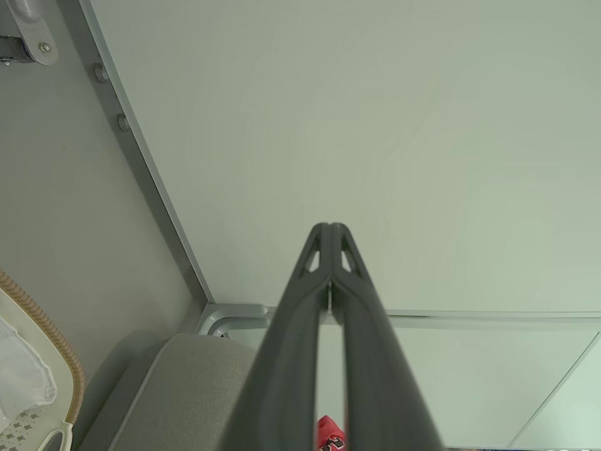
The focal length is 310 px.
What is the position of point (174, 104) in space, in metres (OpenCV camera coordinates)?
(-0.237, -0.231, 0.582)

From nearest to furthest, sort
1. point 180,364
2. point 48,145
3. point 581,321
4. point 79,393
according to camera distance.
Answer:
point 79,393 → point 48,145 → point 180,364 → point 581,321

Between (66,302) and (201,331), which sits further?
(201,331)

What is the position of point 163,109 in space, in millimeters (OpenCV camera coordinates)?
(-263, -225, 592)

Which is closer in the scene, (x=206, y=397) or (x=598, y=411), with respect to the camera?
(x=206, y=397)

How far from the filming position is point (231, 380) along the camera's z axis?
0.611 metres

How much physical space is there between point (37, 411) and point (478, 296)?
0.883 metres

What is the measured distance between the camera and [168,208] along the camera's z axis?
2.419ft

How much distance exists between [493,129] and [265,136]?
1.369 ft

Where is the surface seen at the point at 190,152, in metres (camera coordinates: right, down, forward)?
(-0.225, -0.152, 0.638)

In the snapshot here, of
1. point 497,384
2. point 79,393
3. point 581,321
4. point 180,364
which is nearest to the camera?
point 79,393

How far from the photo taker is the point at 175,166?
2.180ft

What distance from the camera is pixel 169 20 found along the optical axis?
1.633 ft

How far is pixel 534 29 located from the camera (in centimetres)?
40.7

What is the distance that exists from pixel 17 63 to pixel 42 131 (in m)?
0.104

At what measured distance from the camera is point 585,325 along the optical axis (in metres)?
0.784

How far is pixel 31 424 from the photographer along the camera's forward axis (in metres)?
0.398

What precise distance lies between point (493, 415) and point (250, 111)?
131.4 centimetres

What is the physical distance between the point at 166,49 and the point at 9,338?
0.481 meters

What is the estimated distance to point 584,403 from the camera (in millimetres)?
969

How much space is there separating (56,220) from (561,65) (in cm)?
86.7

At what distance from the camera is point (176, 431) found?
0.535 metres

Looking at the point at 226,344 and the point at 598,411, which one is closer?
the point at 226,344
